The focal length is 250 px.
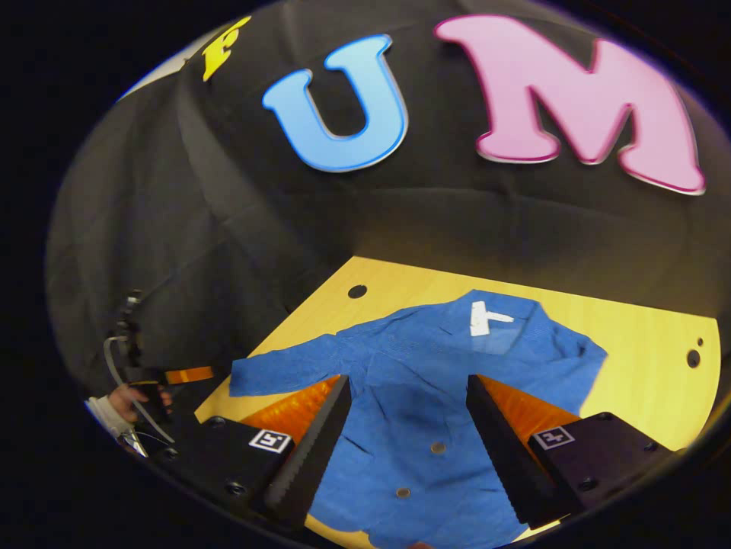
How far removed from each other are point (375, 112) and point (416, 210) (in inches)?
9.67

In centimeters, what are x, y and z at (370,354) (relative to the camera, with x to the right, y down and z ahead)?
(0.6, 18.1, 46.4)

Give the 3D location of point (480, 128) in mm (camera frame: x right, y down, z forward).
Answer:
(155, -244, 266)

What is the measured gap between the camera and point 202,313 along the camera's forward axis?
811mm

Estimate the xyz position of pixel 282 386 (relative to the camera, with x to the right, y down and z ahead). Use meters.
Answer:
(-0.190, 0.271, 0.464)

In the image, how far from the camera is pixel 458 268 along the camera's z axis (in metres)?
0.57

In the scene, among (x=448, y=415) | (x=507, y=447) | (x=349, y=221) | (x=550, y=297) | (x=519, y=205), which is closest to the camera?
(x=507, y=447)

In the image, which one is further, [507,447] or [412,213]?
[412,213]

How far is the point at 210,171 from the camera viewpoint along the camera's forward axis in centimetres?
59.9

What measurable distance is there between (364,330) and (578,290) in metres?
0.49

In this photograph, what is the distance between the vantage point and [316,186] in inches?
23.17

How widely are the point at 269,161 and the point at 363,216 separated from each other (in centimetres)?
32.4

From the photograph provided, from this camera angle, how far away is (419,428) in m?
0.30

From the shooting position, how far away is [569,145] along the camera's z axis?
19.5cm

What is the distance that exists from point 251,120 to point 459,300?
0.73 meters

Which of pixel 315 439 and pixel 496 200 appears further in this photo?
pixel 496 200

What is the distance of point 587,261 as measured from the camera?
315mm

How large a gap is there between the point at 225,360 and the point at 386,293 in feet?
2.89

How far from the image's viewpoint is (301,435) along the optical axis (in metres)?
0.08

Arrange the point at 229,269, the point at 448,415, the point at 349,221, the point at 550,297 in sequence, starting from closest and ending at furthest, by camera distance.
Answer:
the point at 448,415, the point at 550,297, the point at 349,221, the point at 229,269

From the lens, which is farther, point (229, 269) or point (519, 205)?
point (229, 269)

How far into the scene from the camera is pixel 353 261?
2.663ft

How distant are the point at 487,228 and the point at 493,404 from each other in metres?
0.41
